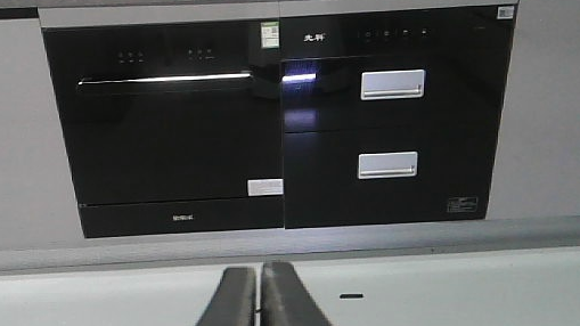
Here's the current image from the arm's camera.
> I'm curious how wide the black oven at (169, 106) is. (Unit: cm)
The black oven at (169, 106): about 57 centimetres.
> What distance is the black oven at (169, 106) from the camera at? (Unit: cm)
Estimated at 148 centimetres.
